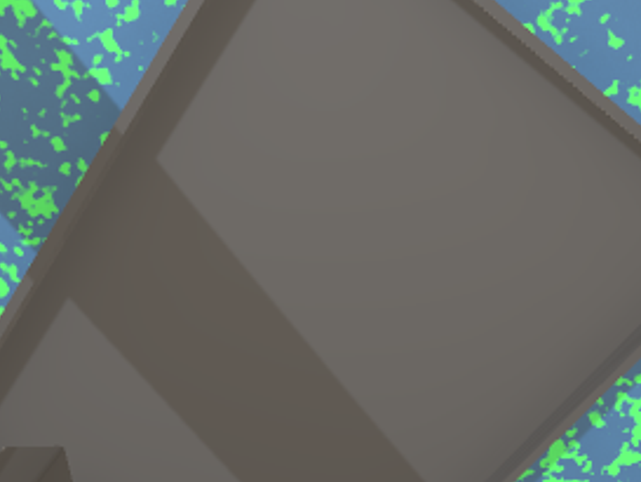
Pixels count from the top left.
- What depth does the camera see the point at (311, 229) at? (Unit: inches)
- 8.5 in.
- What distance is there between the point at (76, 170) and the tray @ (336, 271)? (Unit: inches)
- 3.2 in.
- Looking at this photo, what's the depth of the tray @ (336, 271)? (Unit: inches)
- 8.6 in.
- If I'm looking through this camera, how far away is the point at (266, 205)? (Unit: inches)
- 8.4 in.
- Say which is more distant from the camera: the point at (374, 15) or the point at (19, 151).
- The point at (19, 151).
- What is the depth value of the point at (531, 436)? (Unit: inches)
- 9.1 in.
